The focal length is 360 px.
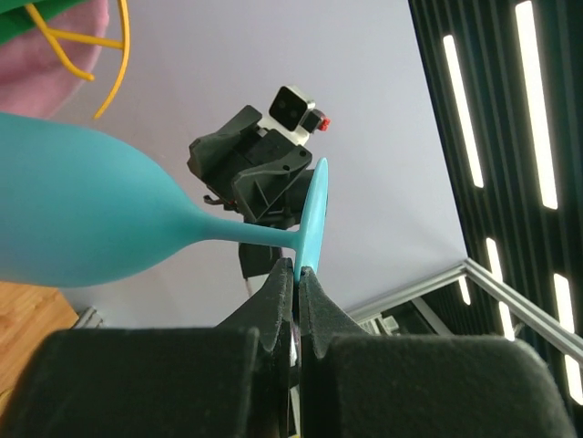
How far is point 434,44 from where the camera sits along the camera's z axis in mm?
2748

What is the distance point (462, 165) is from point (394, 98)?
103.32 inches

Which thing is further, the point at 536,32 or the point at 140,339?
the point at 536,32

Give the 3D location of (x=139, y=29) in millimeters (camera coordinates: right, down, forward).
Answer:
(-305, -373, 683)

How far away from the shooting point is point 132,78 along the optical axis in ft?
2.331

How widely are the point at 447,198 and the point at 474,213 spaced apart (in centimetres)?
265.2

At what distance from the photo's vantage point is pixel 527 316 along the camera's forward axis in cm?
71.4

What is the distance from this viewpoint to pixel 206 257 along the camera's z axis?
0.856 meters

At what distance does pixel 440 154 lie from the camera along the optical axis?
2.753 ft

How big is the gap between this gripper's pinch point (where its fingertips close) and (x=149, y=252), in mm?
65

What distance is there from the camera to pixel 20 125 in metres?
0.149

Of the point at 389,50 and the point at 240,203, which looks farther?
the point at 389,50

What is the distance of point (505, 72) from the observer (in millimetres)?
2122

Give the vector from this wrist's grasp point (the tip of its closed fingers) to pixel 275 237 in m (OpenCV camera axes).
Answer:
(-0.009, -0.012, 0.008)

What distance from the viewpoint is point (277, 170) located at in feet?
1.185

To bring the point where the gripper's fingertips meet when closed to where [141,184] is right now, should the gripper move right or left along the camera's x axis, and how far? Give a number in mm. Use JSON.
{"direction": "left", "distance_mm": 67}

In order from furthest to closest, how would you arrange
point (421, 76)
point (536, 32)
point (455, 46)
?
1. point (455, 46)
2. point (536, 32)
3. point (421, 76)

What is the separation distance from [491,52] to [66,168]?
8.671 ft

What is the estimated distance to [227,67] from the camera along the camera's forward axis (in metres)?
0.722

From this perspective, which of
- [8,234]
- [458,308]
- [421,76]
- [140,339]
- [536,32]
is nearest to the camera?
[140,339]

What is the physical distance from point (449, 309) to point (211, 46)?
4529 mm

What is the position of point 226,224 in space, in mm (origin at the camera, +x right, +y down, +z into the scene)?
(-32, 1, 163)

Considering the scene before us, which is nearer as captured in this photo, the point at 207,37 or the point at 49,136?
the point at 49,136

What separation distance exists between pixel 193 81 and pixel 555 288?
2.799 m

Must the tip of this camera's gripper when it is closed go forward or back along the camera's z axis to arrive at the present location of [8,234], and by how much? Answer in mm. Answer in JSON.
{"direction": "back", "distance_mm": 18}

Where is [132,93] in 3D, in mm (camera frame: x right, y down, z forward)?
(-336, -262, 720)

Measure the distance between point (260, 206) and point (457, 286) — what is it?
13.709 feet
